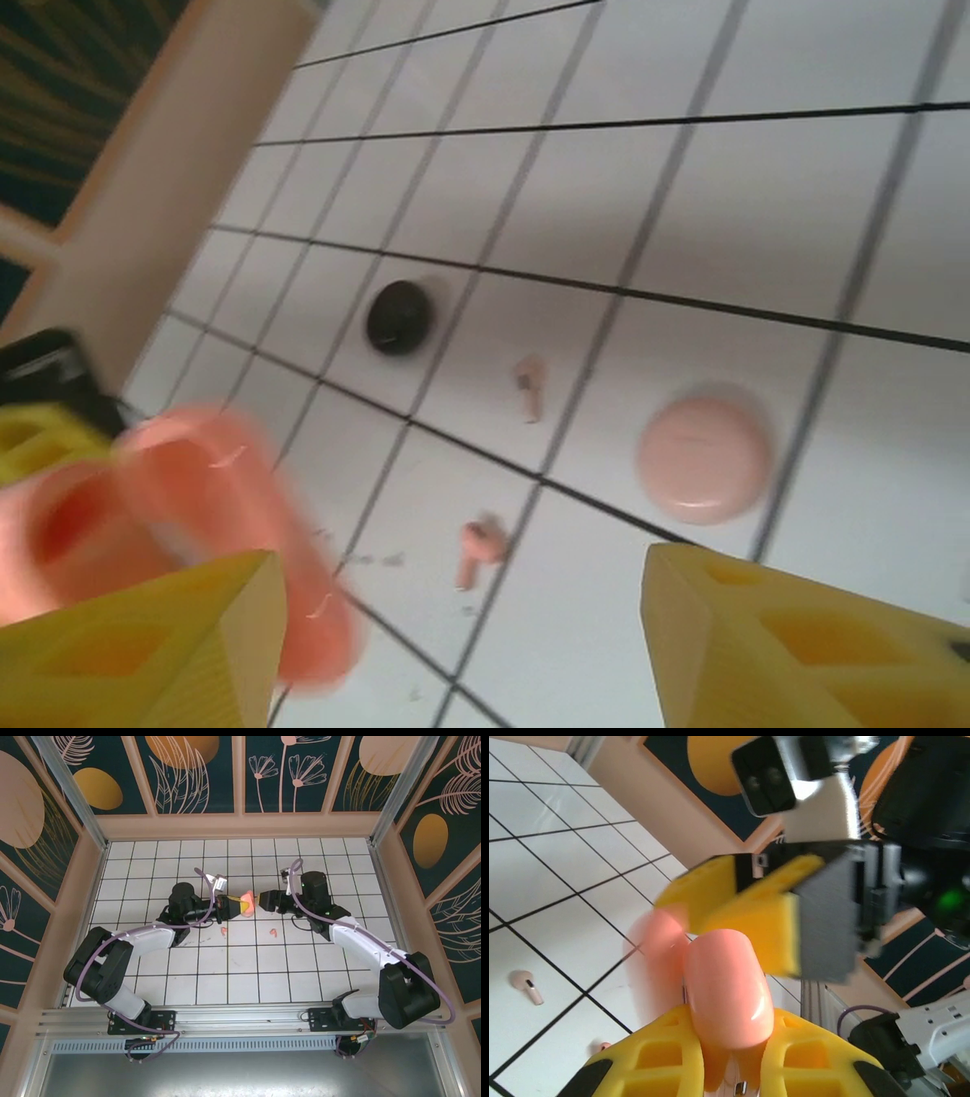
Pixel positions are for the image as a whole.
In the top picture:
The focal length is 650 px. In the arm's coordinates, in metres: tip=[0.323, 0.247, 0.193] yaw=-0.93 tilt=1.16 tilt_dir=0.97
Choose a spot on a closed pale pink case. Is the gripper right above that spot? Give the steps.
Closed pale pink case: at (705, 456)
Where the gripper would land: (791, 682)
Error right in the image ≈ -0.004 m
Error up in the image ≈ 0.074 m
Image right, in the arm's axes = (cos(yaw), sin(yaw)) = (cos(-0.93), sin(-0.93)) = (0.598, -0.802)
Image up, in the arm's axes = (-sin(yaw), cos(yaw)) = (0.802, 0.598)
Move = error right · image right + error up · image up = -0.004 · (0.598, -0.802) + 0.074 · (0.802, 0.598) = (0.057, 0.047) m
Goal = tip + move = (0.323, 0.247) + (0.057, 0.047) = (0.380, 0.294) m
Distance to move = √(0.057² + 0.047²) = 0.074 m
Lined up (within 0.02 m)? 0.074 ≥ 0.02, so no
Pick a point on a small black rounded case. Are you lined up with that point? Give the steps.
Small black rounded case: at (398, 318)
Where the gripper would land: (791, 682)
Error right in the image ≈ -0.161 m
Error up in the image ≈ 0.207 m
Image right, in the arm's axes = (cos(yaw), sin(yaw)) = (cos(-0.93), sin(-0.93)) = (0.598, -0.802)
Image up, in the arm's axes = (-sin(yaw), cos(yaw)) = (0.802, 0.598)
Move = error right · image right + error up · image up = -0.161 · (0.598, -0.802) + 0.207 · (0.802, 0.598) = (0.070, 0.253) m
Goal = tip + move = (0.323, 0.247) + (0.070, 0.253) = (0.393, 0.500) m
Distance to move = √(0.070² + 0.253²) = 0.263 m
Lined up (within 0.02 m)? 0.263 ≥ 0.02, so no
